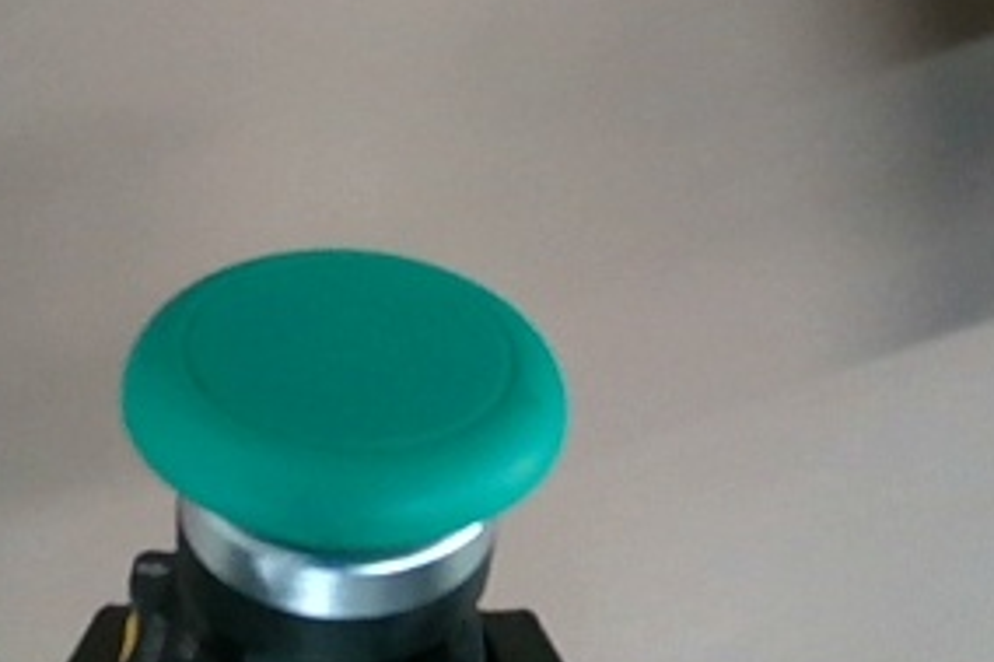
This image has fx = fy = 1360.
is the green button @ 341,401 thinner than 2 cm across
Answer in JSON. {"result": false}
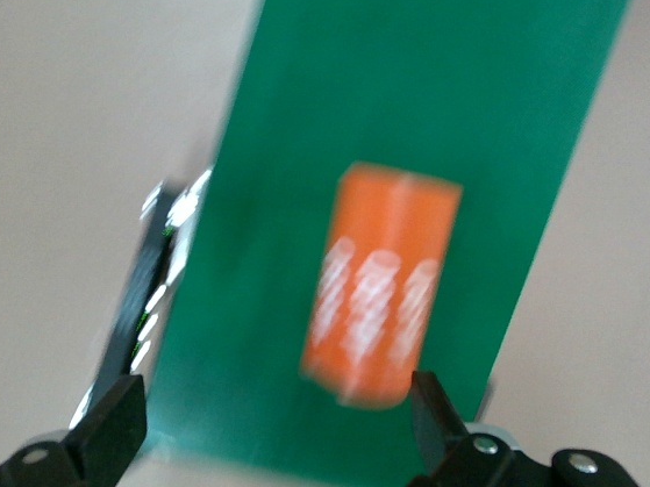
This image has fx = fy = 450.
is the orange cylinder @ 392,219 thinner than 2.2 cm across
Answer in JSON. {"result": false}
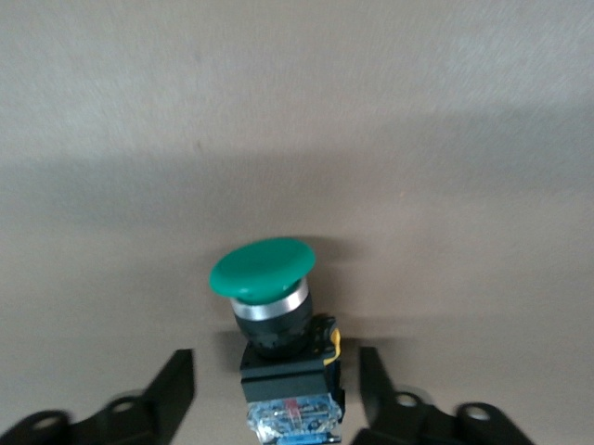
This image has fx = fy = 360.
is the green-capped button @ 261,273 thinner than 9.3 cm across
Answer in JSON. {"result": true}
